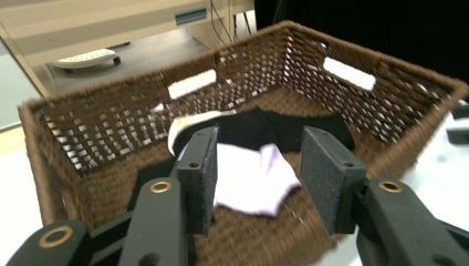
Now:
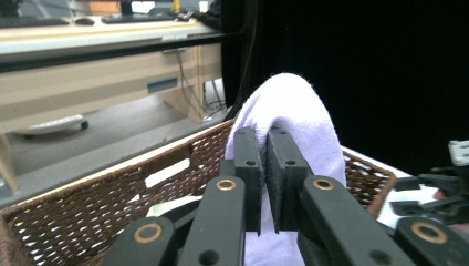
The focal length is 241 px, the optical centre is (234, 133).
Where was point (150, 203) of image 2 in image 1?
[175, 114]
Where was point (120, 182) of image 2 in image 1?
[141, 87]
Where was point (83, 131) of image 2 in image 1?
[116, 67]
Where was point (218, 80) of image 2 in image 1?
[250, 12]
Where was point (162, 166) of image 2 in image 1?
[185, 75]
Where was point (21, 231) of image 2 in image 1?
[49, 124]
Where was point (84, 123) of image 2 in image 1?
[116, 59]
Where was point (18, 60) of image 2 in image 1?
out of view
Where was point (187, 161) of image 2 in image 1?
[213, 73]
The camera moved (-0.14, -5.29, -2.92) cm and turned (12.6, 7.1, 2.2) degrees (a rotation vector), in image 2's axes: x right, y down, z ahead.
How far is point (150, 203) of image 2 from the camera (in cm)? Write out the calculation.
In image 1: (175, 114)
Lens distortion: small
With the camera's turn undone = (175, 114) rotated by (-12.6, -7.1, -2.2) degrees = (142, 171)
Parallax in y = 171 - 203 = -32 px
Pixels from centre = 171 - 133 = 38 px
Depth = (focal length × move down - pixels from centre × move ahead) / parallax = (241 × (-5.29) - 38 × (-2.92)) / (-32) = (-1274.89 - (-110.96)) / (-32) = -1163.93 / (-32) = 36.4 cm
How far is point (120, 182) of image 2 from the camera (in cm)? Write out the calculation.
In image 1: (141, 87)
Lens distortion: small
With the camera's turn undone = (141, 87) rotated by (-12.6, -7.1, -2.2) degrees = (106, 144)
Parallax in y = 144 - 182 = -38 px
Pixels from centre = 144 - 133 = 11 px
Depth = (focal length × move down - pixels from centre × move ahead) / parallax = (241 × (-5.29) - 11 × (-2.92)) / (-38) = (-1274.89 - (-32.12)) / (-38) = -1242.77 / (-38) = 32.7 cm
